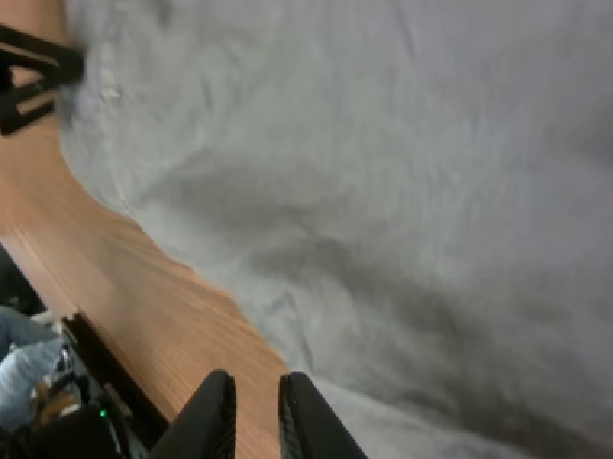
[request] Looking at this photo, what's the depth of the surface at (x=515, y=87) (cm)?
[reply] 13.9 centimeters
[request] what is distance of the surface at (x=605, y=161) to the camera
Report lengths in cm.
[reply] 12.9 centimeters
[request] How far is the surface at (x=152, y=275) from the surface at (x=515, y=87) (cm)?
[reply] 27.3 centimeters
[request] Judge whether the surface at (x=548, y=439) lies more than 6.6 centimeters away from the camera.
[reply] Yes
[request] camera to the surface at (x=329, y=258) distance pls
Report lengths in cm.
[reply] 18.3 centimeters
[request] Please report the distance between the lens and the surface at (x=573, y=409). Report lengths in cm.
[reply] 14.2 centimeters
